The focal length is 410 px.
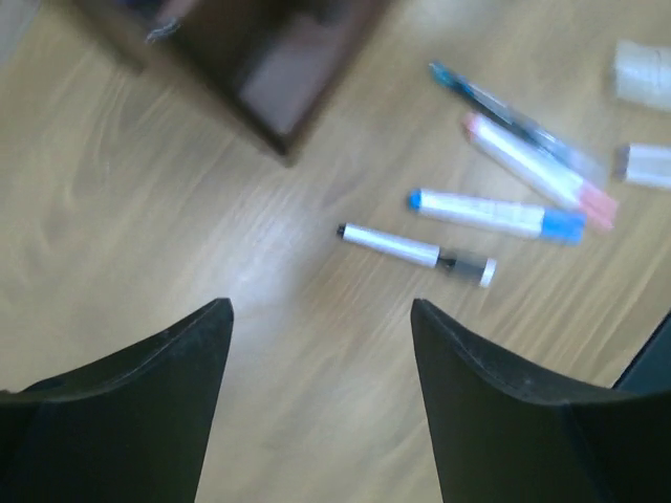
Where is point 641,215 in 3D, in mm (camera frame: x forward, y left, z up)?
(286, -213, 29)

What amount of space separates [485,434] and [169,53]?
0.572ft

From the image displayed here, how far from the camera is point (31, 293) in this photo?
0.291 meters

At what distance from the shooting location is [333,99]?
28.3 cm

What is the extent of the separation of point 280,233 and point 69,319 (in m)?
0.164

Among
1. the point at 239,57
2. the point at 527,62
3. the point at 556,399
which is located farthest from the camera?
the point at 527,62

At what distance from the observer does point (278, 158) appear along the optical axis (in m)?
0.286

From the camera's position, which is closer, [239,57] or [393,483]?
[239,57]

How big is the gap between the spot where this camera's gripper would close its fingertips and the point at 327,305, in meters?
0.141

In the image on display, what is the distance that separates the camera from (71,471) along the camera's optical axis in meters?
0.063

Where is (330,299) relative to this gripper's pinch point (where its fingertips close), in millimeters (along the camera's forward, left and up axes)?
(140, -1, -11)

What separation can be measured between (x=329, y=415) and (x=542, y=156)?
23.4 cm

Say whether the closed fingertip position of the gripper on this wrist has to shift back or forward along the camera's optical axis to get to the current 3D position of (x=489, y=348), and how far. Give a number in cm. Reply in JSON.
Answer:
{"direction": "back", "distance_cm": 5.3}

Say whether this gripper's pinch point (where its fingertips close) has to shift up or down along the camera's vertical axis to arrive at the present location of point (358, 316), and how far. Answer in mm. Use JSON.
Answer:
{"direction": "down", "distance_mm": 24}

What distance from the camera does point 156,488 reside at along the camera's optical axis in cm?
9.0

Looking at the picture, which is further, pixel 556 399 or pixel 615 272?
pixel 615 272

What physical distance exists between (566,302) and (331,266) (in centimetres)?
16.8

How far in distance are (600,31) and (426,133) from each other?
139 millimetres

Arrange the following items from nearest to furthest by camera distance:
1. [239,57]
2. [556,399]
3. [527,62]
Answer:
[556,399]
[239,57]
[527,62]

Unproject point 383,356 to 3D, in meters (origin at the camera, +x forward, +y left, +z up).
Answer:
(0.291, -0.032, -0.071)

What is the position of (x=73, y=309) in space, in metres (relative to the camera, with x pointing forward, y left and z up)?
(0.291, 0.189, -0.038)

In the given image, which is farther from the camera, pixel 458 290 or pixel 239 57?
pixel 458 290

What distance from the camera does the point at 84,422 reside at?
6.5 cm

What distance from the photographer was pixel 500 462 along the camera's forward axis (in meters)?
0.070

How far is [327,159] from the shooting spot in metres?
0.285

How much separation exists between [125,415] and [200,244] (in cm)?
22.3

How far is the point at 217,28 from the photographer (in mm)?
179
